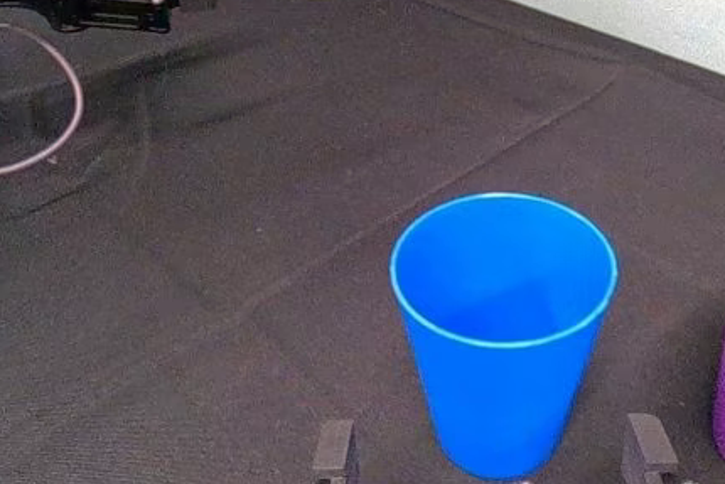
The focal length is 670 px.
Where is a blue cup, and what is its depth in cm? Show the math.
Location: (503, 277)
Endpoints: (440, 444), (530, 197)
Apparent size = √((530 − 440)² + (444 − 197)²) = 263 px
Actual size ≈ 8.8 cm
Depth = focal length × actual size ÷ apparent size = 670 × 8.8 ÷ 263 = 22.4 cm
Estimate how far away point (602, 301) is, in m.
0.174
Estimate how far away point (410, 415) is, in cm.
24.5
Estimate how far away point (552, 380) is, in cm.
18.1
